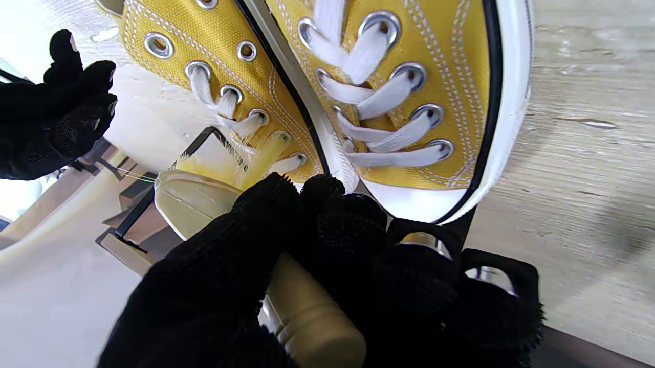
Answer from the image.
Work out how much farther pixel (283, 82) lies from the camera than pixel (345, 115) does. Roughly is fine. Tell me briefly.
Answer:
About 28 mm further away.
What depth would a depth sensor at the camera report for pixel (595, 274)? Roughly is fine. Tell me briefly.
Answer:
About 193 mm.
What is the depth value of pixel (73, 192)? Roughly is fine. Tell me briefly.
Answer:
Around 782 mm.
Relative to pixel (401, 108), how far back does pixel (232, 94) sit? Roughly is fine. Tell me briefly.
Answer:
Around 45 mm, I think.
